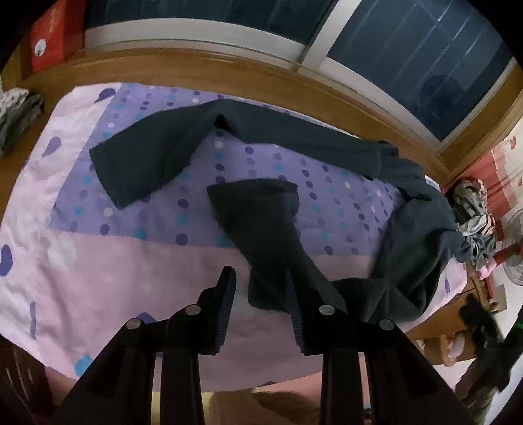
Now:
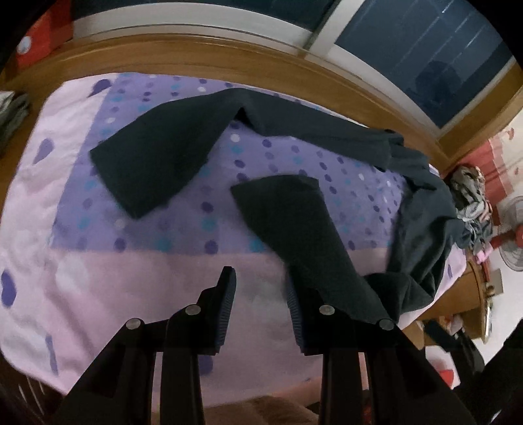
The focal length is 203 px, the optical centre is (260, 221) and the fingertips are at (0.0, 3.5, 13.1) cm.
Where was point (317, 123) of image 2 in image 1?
[304, 133]
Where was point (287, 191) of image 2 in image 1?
[261, 193]
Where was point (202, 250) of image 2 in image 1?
[173, 241]
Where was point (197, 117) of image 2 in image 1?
[184, 124]
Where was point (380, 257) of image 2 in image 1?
[362, 264]
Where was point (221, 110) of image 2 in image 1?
[203, 118]
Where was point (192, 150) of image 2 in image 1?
[174, 154]
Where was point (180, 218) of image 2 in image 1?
[158, 211]
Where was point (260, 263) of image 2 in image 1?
[225, 259]
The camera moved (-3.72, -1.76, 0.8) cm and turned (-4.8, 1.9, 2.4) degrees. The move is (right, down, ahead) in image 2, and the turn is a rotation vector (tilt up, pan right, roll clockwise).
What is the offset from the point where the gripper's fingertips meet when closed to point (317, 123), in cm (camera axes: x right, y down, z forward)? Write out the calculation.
Match in image 1: (304, 133)
Lens distortion: too large to triangulate
Depth ≈ 29.2 cm
Right of the camera ≈ 9.4 cm
Down from the camera ≈ -15.9 cm
Offset = (right, down, depth) − fingertips = (9.4, -15.9, 29.2) − (0.0, 3.5, 13.1) = (9.4, -19.4, 16.1) cm
Would closing now pinch that exact spot? no
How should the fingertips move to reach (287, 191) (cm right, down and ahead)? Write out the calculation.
Match in image 1: (261, 193)
Lens distortion: small
Without the rotation = (261, 193) rotated by (4.8, -1.9, -2.4) degrees = (253, 176)
Shift in x = 253 − 287 = -34 px
Pixels from centre = 253 − 260 = -7 px
Depth = (focal length × move right − pixels from centre × move ahead) / shift = (203 × (-3.72) − (-7) × 0.8) / (-34) = (-755.16 − (-5.6)) / (-34) = -749.56 / (-34) = 22.0 cm
Right of the camera = (x − centre x) × depth / focal length = (287 − 260) × 22.0 / 203 = 2.9 cm
Down from the camera = (y − centre y) × depth / focal length = (191 − 221) × 22.0 / 203 = -3.3 cm
Offset = (right, down, depth) − fingertips = (2.9, -3.3, 22.0) − (0.0, 3.5, 13.1) = (2.9, -6.8, 8.9) cm
Would closing now pinch that exact spot? no
